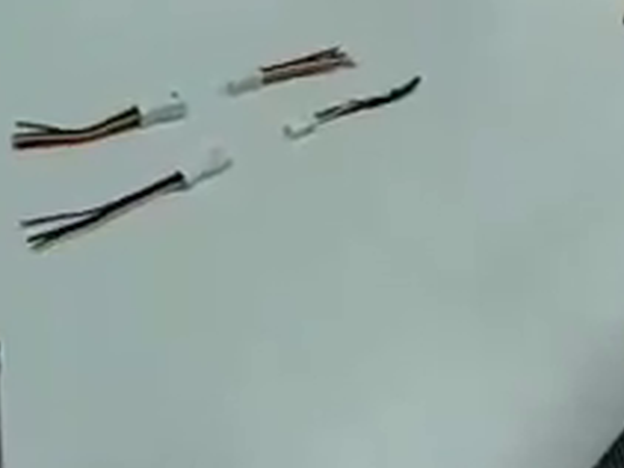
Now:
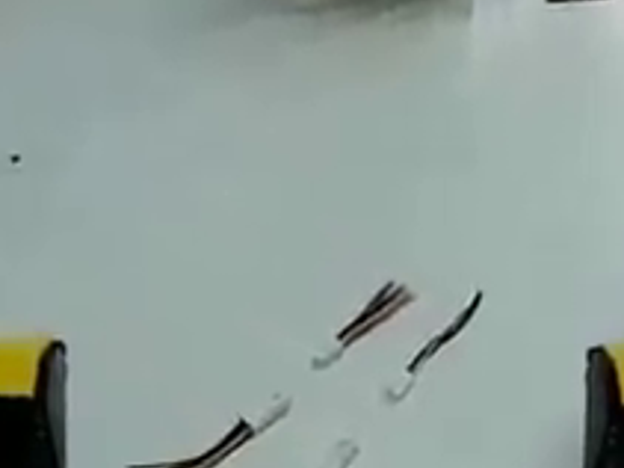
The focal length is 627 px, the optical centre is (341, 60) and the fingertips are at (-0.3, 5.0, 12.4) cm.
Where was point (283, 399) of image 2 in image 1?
[180, 100]
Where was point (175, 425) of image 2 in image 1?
[71, 91]
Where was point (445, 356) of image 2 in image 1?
[361, 118]
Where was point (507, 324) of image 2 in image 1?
[436, 111]
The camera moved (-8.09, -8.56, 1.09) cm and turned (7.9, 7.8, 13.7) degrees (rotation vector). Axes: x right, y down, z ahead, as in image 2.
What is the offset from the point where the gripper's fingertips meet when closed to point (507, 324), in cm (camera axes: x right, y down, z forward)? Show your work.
Same point in image 1: (436, 111)
Lens distortion: too large to triangulate
Estimated depth ≈ 33.9 cm
Right of the camera ≈ 9.9 cm
Down from the camera ≈ 15.6 cm
From the fingertips = (right, down, depth) − fingertips = (9.9, 15.6, 33.9) − (-0.3, 5.0, 12.4) = (10.2, 10.6, 21.5) cm
Would closing now pinch that exact spot? no
